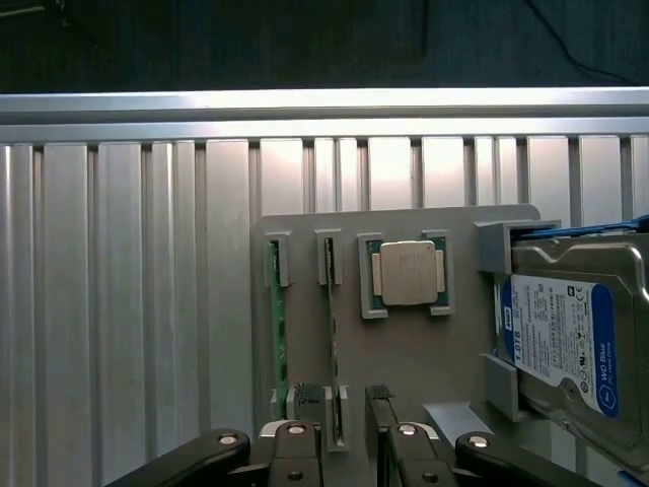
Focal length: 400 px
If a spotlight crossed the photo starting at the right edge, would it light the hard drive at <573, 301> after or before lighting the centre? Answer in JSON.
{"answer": "before"}
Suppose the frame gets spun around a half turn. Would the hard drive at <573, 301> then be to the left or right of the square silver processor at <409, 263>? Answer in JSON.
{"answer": "left"}
